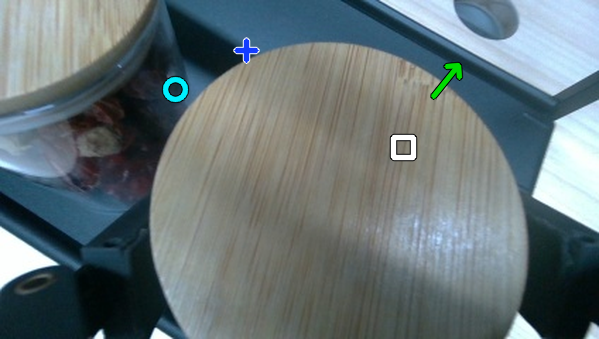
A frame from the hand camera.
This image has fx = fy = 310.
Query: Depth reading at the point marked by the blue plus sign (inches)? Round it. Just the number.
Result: 6
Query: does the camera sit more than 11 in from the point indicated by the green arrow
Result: No
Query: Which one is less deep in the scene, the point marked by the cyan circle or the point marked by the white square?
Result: point marked by the white square
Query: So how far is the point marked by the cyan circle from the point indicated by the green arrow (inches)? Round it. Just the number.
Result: 6
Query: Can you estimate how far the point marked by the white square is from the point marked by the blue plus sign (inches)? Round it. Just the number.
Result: 5
